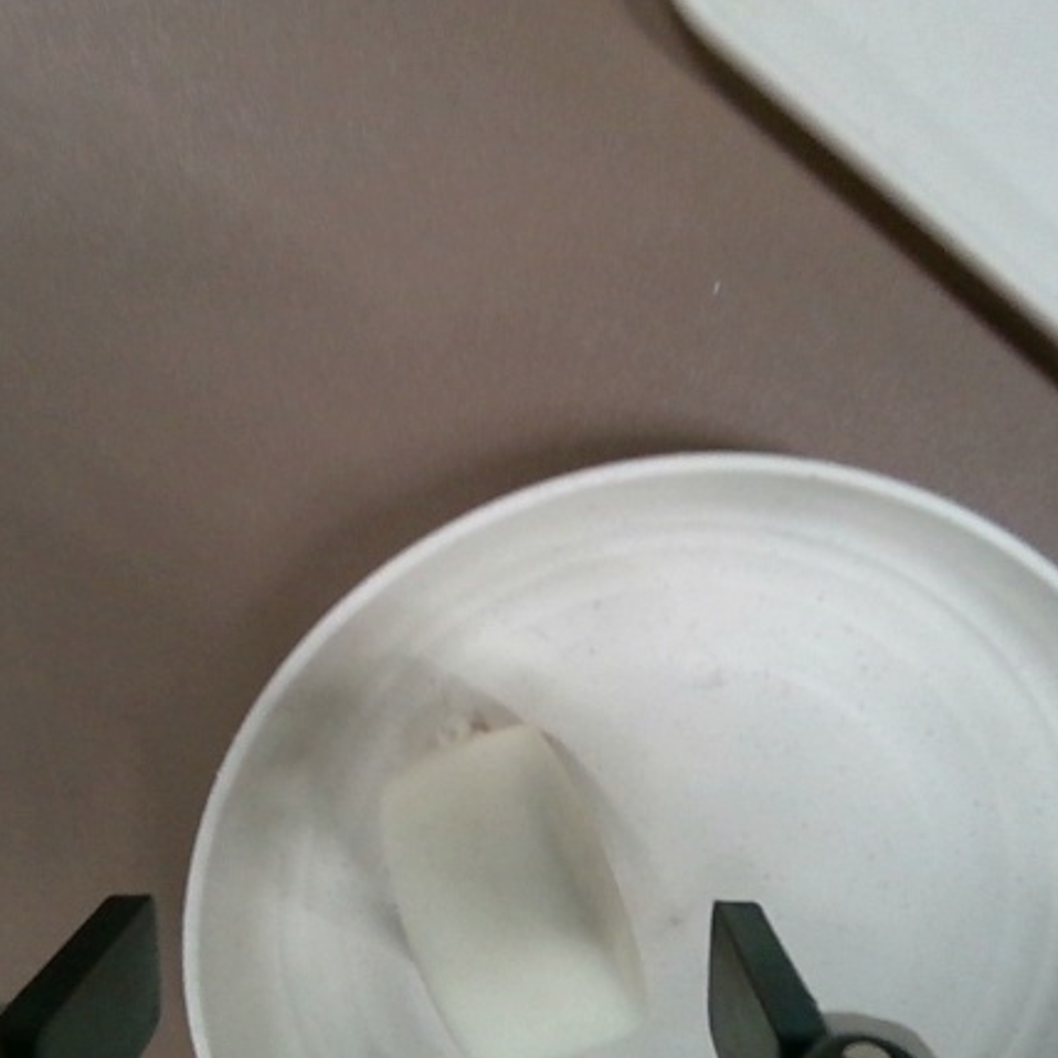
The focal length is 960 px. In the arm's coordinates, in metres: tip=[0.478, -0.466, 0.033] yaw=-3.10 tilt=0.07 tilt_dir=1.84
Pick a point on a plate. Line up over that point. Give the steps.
Plate: at (884, 736)
Where the gripper would land: (433, 958)
Gap right in the picture ≈ 0.092 m
Gap up in the picture ≈ 0.026 m
Picture right, in the arm's axes = (cos(yaw), sin(yaw)) = (cos(-3.10), sin(-3.10)) = (-0.999, -0.042)
Picture up, in the arm's axes = (-sin(yaw), cos(yaw)) = (0.042, -0.999)
Move = gap right × picture right + gap up × picture up = 0.092 × (-0.999, -0.042) + 0.026 × (0.042, -0.999) = (-0.091, -0.030) m
New position = tip + move = (0.478, -0.466) + (-0.091, -0.030) = (0.387, -0.496) m
Length of the move = √((-0.091)² + (-0.030)²) = 0.096 m
Lined up before the move (within 0.02 m)? 0.096 ≥ 0.02, so no
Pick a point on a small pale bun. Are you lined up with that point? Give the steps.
Small pale bun: at (511, 898)
Where the gripper would land: (433, 958)
Gap right in the picture ≈ 0.013 m
Gap up in the picture ≈ 0.010 m
Picture right, in the arm's axes = (cos(yaw), sin(yaw)) = (cos(-3.10), sin(-3.10)) = (-0.999, -0.042)
Picture up, in the arm's axes = (-sin(yaw), cos(yaw)) = (0.042, -0.999)
Move = gap right × picture right + gap up × picture up = 0.013 × (-0.999, -0.042) + 0.010 × (0.042, -0.999) = (-0.013, -0.011) m
New position = tip + move = (0.478, -0.466) + (-0.013, -0.011) = (0.465, -0.477) m
Length of the move = √((-0.013)² + (-0.011)²) = 0.017 m
Lined up (within 0.02 m)? 0.017 < 0.02, so yes
